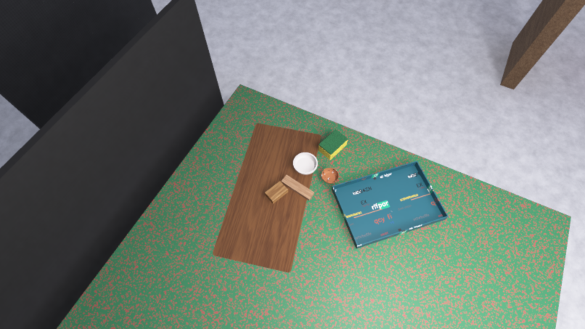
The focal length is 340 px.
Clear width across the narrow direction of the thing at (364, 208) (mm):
196
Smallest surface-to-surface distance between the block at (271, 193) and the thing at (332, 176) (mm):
116
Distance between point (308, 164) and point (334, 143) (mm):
110
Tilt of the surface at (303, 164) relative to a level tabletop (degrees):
0
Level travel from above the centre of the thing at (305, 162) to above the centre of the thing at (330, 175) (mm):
90
